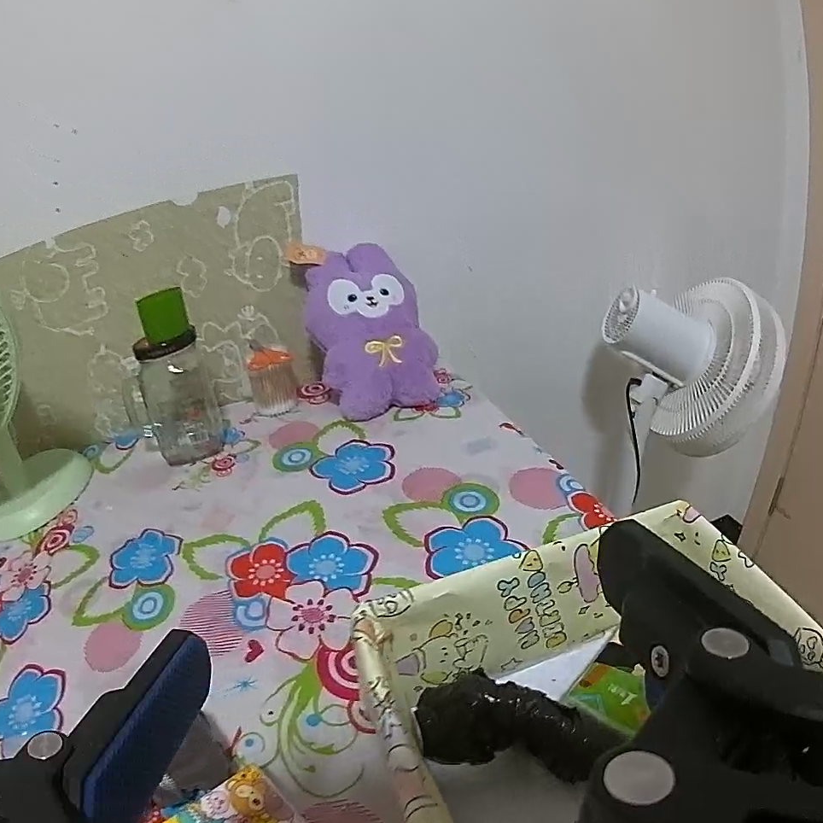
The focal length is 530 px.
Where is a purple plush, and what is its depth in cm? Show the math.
Pixel: (359, 302)
Edge pixels: (321, 347), (417, 314)
Apparent span = sqrt((417 - 321)**2 + (347 - 314)**2) = 102 px
Actual span ~ 11.9 cm
Depth = focal length * actual span / apparent span = 530 * 11.9 / 102 = 61.8 cm
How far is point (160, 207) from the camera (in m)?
0.507
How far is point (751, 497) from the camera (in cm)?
122.3
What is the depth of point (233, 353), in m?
0.638
